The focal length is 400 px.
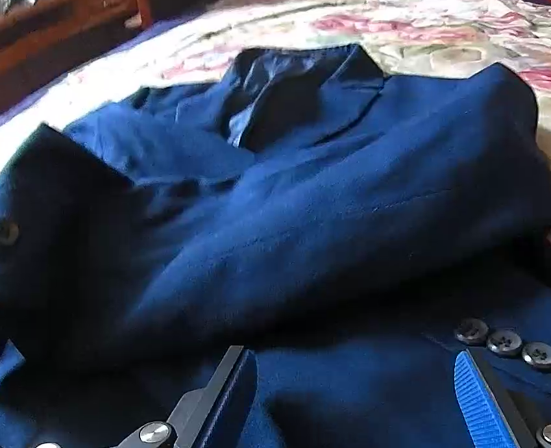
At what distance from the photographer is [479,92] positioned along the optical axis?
0.613 feet

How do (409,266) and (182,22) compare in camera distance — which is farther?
(182,22)

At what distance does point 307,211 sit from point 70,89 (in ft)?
2.327

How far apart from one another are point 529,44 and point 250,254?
2.197 ft

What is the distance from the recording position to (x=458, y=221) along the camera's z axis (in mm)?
151

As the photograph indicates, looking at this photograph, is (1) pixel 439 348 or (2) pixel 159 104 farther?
(2) pixel 159 104

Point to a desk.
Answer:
[2, 31]

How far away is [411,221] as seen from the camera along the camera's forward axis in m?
0.149

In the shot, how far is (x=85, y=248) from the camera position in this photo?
0.619ft

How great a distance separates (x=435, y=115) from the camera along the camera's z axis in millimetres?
181

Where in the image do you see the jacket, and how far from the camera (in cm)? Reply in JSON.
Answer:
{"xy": [294, 200], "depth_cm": 16.8}

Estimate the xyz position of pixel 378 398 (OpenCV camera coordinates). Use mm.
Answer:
(32, 57, 119)

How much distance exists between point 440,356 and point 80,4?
5.639ft

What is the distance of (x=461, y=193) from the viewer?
0.504 feet

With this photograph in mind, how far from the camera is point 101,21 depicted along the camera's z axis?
1412 millimetres

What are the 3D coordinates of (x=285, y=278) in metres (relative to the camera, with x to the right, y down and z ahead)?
(0.004, 0.020, 0.147)

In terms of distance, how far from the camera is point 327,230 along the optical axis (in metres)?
0.152

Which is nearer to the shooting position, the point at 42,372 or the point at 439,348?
the point at 439,348

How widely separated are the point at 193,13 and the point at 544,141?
120.2 centimetres
